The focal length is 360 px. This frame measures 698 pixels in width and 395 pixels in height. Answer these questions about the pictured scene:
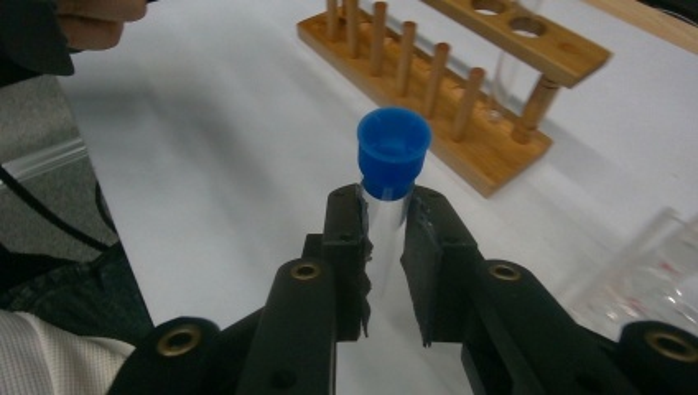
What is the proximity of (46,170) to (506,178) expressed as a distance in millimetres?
1309

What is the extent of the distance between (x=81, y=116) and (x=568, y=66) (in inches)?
13.94

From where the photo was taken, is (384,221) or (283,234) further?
(283,234)

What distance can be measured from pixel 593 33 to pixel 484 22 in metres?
0.23

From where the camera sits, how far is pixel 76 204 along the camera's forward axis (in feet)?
3.28

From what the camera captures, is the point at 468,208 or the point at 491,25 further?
the point at 468,208

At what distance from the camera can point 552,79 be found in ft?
0.65

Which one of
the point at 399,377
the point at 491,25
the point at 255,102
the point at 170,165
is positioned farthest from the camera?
the point at 255,102

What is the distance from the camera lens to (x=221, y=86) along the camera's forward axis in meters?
0.31

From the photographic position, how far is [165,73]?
1.062ft

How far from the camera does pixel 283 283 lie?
65 mm

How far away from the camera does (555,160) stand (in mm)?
265

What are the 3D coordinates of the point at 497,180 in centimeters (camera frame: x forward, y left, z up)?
(23.5, -9.8, 1.1)

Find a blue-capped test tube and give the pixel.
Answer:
(392,168)

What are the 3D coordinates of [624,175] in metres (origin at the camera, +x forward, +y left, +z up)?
(0.257, -0.200, 0.016)

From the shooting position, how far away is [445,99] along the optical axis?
279 mm

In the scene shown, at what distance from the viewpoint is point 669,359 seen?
1.99 inches

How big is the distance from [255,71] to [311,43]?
5.9 centimetres
